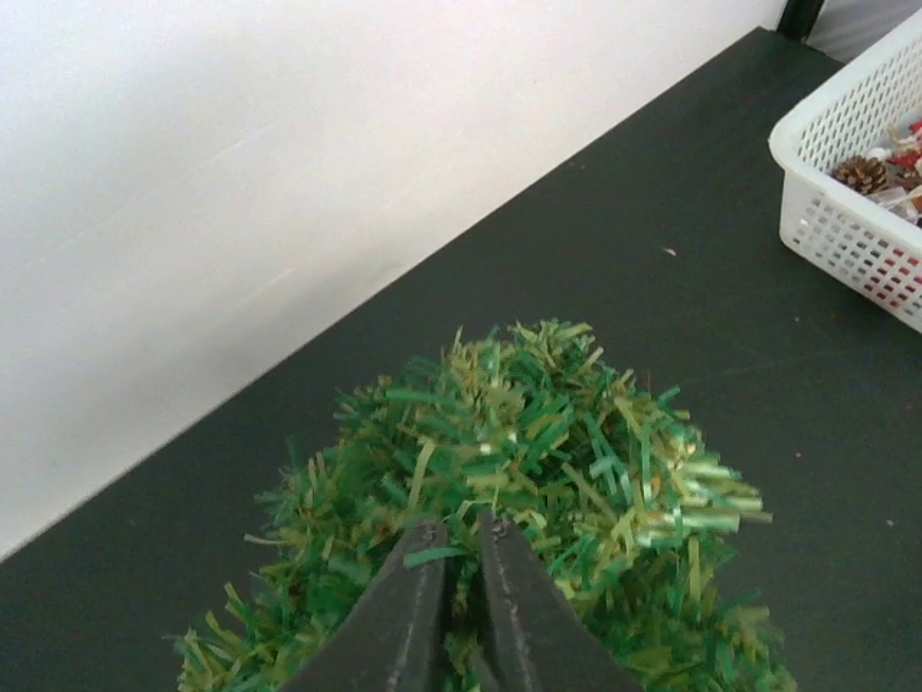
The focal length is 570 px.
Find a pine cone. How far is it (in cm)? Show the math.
Location: (862, 173)
Edges: (843, 161), (885, 186)
Apparent span = √((885 − 843)² + (186 − 161)²) = 49 px
Real span ≈ 3.7 cm
Distance = focal length × real span ÷ apparent span = 570 × 3.7 ÷ 49 = 43.0 cm
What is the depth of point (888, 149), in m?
0.49
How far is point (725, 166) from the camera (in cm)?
52.0
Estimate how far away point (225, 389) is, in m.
0.45
